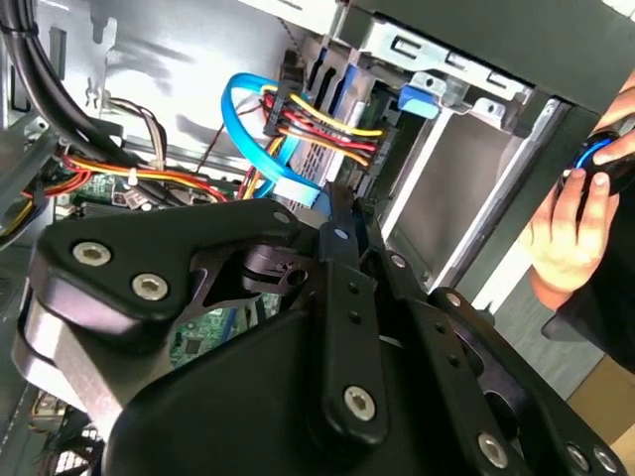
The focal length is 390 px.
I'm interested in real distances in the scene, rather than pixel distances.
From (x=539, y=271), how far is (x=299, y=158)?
0.389 meters

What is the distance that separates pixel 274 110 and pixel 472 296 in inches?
5.92

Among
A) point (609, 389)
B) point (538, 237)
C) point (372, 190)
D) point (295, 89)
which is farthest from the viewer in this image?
point (609, 389)

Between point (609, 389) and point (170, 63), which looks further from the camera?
point (609, 389)

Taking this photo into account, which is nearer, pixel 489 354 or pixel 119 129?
pixel 489 354

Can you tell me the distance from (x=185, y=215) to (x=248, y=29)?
0.234 m

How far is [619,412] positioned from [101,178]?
2612mm

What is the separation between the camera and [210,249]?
0.089 metres

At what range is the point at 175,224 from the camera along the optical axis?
0.290ft

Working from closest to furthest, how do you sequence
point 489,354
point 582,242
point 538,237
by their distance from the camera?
1. point 489,354
2. point 582,242
3. point 538,237

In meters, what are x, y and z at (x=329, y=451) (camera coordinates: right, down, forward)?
(0.002, 0.034, 0.061)

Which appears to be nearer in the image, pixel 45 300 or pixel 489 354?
pixel 45 300

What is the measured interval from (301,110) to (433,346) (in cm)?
11.8

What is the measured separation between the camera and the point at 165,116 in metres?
0.298

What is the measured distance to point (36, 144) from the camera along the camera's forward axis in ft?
0.779

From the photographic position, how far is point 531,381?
0.311 ft

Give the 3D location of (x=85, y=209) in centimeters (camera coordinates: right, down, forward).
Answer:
(-17.6, -2.0, 29.8)

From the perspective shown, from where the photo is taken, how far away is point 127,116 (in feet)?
0.952

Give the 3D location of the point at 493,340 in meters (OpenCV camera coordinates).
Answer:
(0.049, 0.029, 0.107)

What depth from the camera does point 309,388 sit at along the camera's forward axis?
0.226ft

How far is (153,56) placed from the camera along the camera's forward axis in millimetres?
273

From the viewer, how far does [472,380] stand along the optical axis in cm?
8.1
